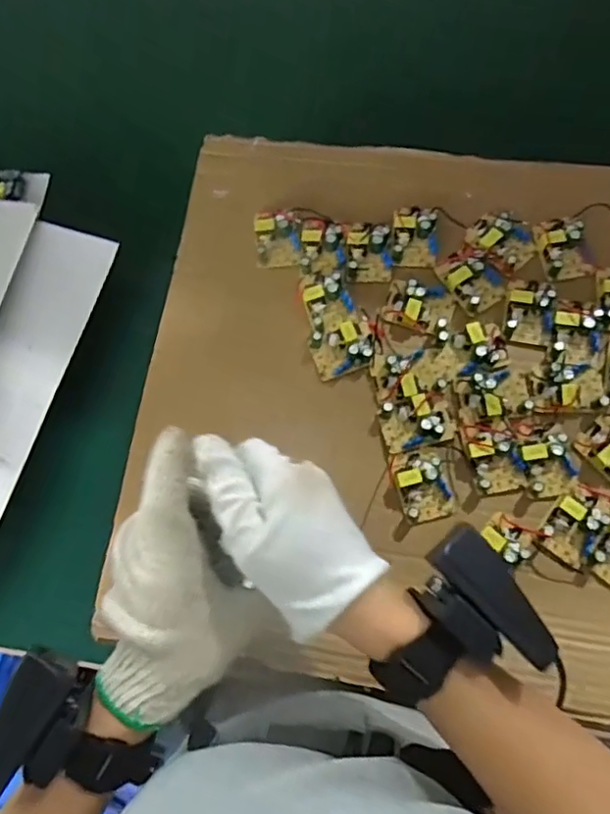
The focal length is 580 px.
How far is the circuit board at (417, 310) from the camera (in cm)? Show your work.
Edges: (387, 297), (452, 319)
Actual size ≈ 5.2 cm
Size in the image = √((452 − 387)² + (319 − 297)²) = 69 px
Distance from the camera = focal length × actual size / size in the image = 580 × 5.2 / 69 = 43.7 cm
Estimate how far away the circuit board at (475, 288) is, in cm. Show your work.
Edges: (452, 256), (492, 306)
Actual size ≈ 4.9 cm
Size in the image = √((492 − 452)² + (306 − 256)²) = 64 px
Distance from the camera = focal length × actual size / size in the image = 580 × 4.9 / 64 = 44.4 cm
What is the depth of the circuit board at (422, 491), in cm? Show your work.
Edges: (414, 451), (432, 521)
Actual size ≈ 5.1 cm
Size in the image = √((432 − 414)² + (521 − 451)²) = 72 px
Distance from the camera = focal length × actual size / size in the image = 580 × 5.1 / 72 = 41.1 cm
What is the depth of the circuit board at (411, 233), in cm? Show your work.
Edges: (414, 206), (414, 268)
Actual size ≈ 4.9 cm
Size in the image = 268 − 206 = 62 px
Distance from the camera = focal length × actual size / size in the image = 580 × 4.9 / 62 = 45.8 cm
